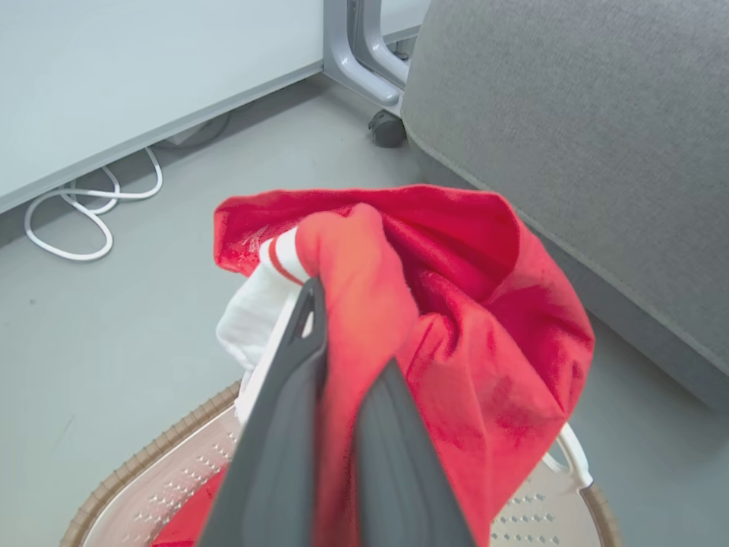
I want to know how far the surface at (27,249) is from the camera. No need to be exact.
18 inches or so.
distance camera the surface at (350,71)
No need to be exact.
Its depth is about 24 inches.
Is the surface at (101,395) more than 30 inches from where the picture was taken? Return a boolean.
False
Depth estimate for the surface at (110,83), please. No need to be exact.
Approximately 16 inches.
Distance of the surface at (724,36) relative to the surface at (350,71)? No need to be exact.
Roughly 20 inches.
distance camera the surface at (553,216)
No need to be exact.
I'd say 14 inches.
How far off is the surface at (724,36) from whoever took this picture? No need to be exact.
Somewhere near 9 inches.
